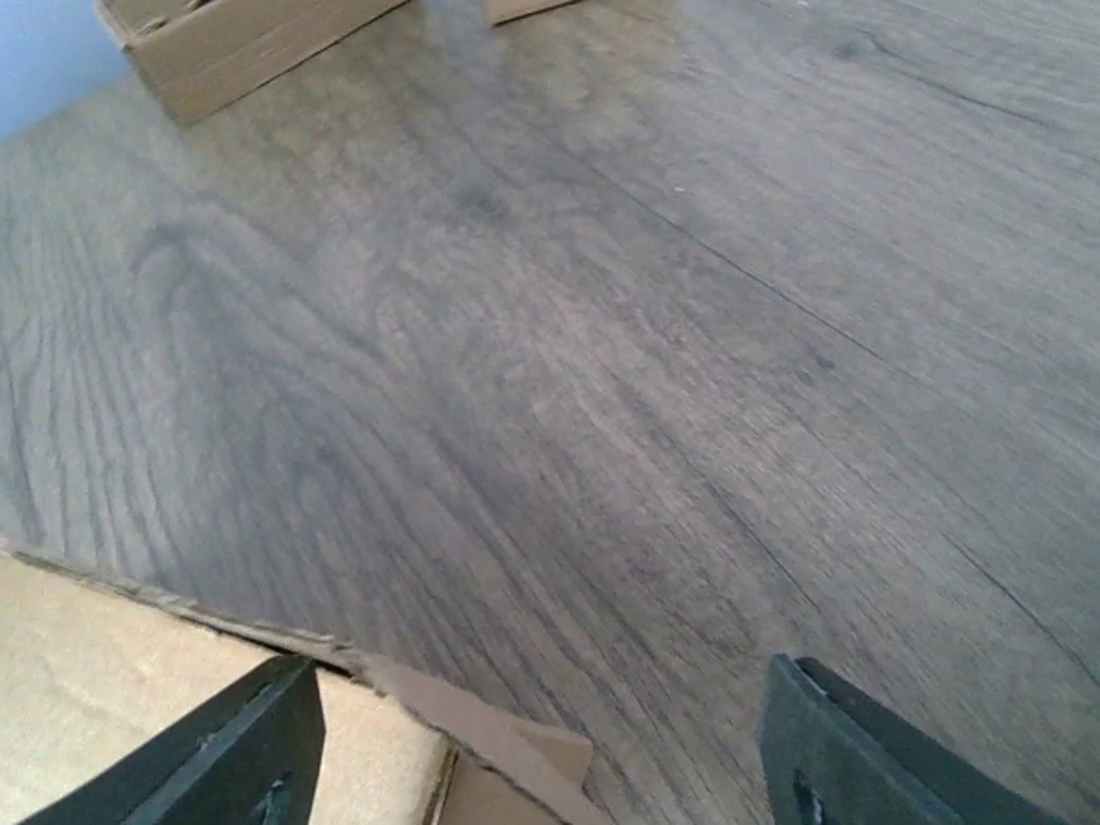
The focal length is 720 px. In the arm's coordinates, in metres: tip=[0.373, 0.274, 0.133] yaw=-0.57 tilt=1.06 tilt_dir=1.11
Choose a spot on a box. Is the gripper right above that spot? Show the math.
Box: pixel (74, 666)
Spot straight below the gripper: (623, 822)
Error right in the picture ≈ -0.098 m
Error up in the picture ≈ 0.017 m
Picture right, in the arm's axes = (cos(yaw), sin(yaw)) = (cos(-0.57), sin(-0.57)) = (0.842, -0.540)
Picture up, in the arm's axes = (-sin(yaw), cos(yaw)) = (0.540, 0.842)
Move = error right × picture right + error up × picture up = -0.098 × (0.842, -0.540) + 0.017 × (0.540, 0.842) = (-0.073, 0.067) m
Goal = tip + move = (0.373, 0.274) + (-0.073, 0.067) = (0.300, 0.341) m
Distance to move = √((-0.073)² + 0.067²) = 0.099 m
Lined up (within 0.02 m)? 0.099 ≥ 0.02, so no
